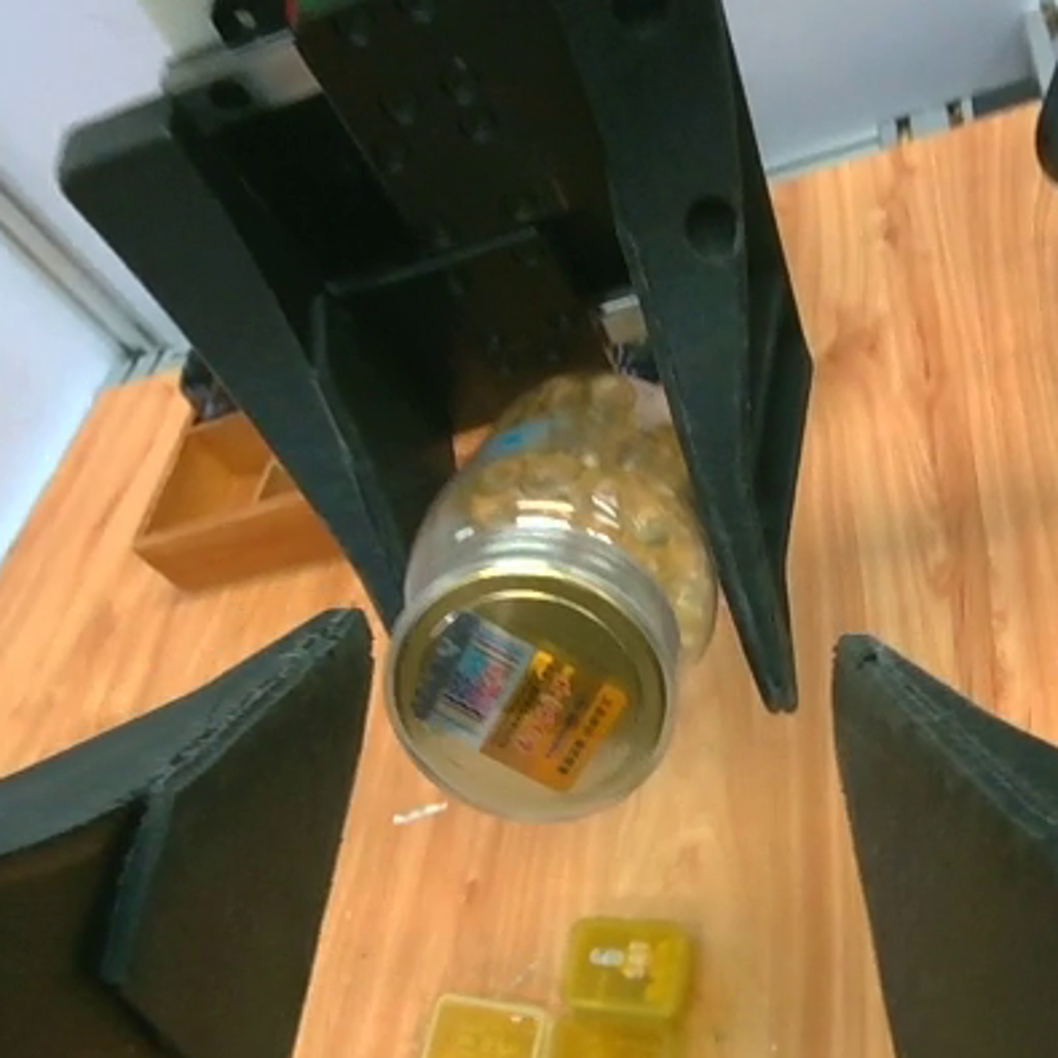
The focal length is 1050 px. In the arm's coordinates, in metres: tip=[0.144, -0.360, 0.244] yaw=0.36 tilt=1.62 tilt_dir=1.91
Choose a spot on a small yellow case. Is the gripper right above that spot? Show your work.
Small yellow case: pixel (630, 965)
Spot straight below the gripper: (597, 643)
Error right in the image ≈ -0.090 m, after correcting for the viewing angle (in raw pixels, the point is right of the landing spot)
Error up in the image ≈ 0.033 m, after correcting for the viewing angle (in raw pixels, the point is below the landing spot)
Image right, in the arm's axes = (cos(yaw), sin(yaw)) = (cos(0.36), sin(0.36)) = (0.936, 0.352)
Image up, in the arm's axes = (-sin(yaw), cos(yaw)) = (-0.352, 0.936)
Move = error right × image right + error up × image up = -0.090 × (0.936, 0.352) + 0.033 × (-0.352, 0.936) = (-0.096, -0.001) m
Goal = tip + move = (0.144, -0.360) + (-0.096, -0.001) = (0.048, -0.361) m
Length of the move = √((-0.096)² + (-0.001)²) = 0.096 m
Lined up (within 0.02 m)? 0.096 ≥ 0.02, so no
